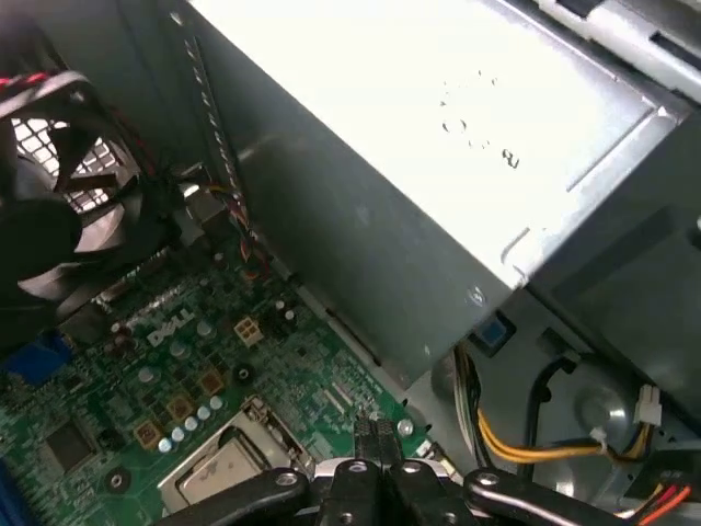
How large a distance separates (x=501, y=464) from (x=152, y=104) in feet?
0.767

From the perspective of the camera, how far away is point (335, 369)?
23.0cm

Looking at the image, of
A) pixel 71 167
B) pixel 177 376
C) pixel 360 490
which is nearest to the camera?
pixel 360 490

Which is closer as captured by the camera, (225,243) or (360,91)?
(360,91)

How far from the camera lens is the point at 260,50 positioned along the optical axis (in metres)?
0.126

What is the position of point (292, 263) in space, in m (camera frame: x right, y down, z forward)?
(-0.033, -0.003, 0.247)

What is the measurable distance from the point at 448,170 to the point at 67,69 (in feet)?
0.403

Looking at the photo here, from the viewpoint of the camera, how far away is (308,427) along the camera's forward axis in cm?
21.7

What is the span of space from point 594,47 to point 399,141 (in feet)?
0.231

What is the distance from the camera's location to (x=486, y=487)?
98 millimetres

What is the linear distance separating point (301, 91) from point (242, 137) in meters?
0.064

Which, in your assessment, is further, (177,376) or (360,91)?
(177,376)

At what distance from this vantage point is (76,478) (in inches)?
7.97

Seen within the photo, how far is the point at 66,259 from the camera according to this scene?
0.161 m

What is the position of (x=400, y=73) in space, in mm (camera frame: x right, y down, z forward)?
(14, -56, 124)

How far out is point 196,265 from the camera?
248 mm

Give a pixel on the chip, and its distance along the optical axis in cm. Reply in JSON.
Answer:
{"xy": [225, 469], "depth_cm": 20.1}

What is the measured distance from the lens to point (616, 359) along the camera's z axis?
24.0 centimetres
